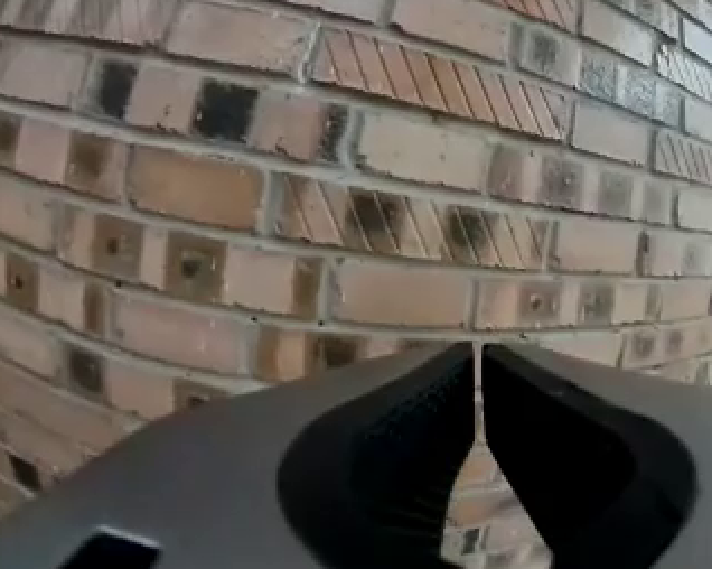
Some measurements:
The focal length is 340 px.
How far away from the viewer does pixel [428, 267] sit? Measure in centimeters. The estimated depth of pixel [428, 267] from the camera is 28.2cm.
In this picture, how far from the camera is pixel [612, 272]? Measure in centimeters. In this image, the depth of pixel [612, 272] is roughly 29.0cm.
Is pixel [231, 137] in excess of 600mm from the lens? no
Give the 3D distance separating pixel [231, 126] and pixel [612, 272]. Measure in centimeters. The real-world distance between pixel [231, 126] and pixel [612, 272] is approximately 38.2cm.
